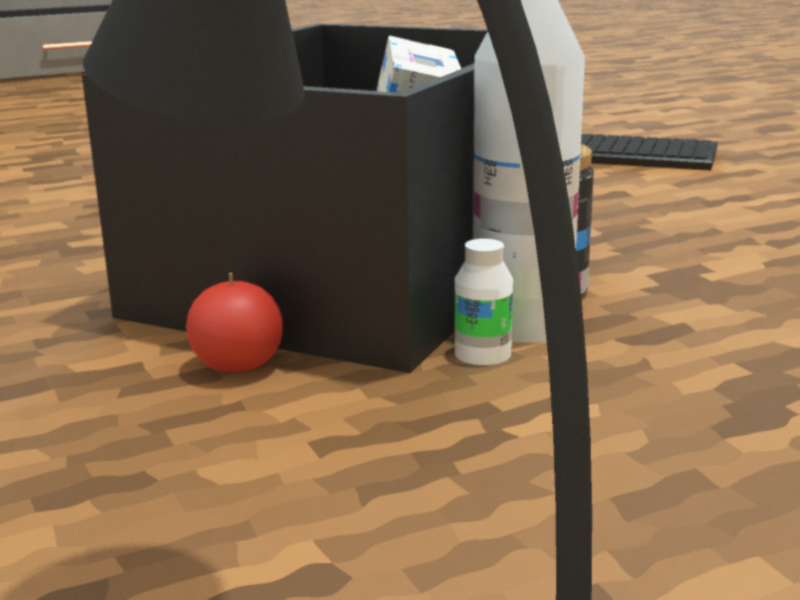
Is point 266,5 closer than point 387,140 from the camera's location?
Yes

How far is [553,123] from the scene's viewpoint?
388mm

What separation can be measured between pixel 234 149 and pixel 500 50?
1.544 feet

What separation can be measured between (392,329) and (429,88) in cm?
18.9

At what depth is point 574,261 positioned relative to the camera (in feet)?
1.308

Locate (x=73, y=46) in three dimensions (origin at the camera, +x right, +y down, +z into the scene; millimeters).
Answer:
(-708, -550, 2233)

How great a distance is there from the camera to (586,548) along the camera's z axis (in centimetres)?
43.4

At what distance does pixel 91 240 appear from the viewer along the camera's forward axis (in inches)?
45.72

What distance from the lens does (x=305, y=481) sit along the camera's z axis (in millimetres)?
671

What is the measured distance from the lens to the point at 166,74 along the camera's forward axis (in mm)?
458

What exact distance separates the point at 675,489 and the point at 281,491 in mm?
251

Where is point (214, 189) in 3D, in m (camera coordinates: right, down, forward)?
(-0.152, -0.090, 0.843)

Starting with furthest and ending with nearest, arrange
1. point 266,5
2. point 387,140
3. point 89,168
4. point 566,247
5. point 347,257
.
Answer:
point 89,168 > point 347,257 > point 387,140 > point 266,5 > point 566,247

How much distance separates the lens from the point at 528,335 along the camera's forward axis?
87.1cm

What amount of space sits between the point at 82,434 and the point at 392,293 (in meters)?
0.252

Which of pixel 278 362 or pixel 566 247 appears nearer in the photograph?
pixel 566 247

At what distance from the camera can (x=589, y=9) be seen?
344.5cm

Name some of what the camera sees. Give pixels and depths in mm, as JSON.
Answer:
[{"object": "bottle", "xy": [483, 305], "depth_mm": 814}]
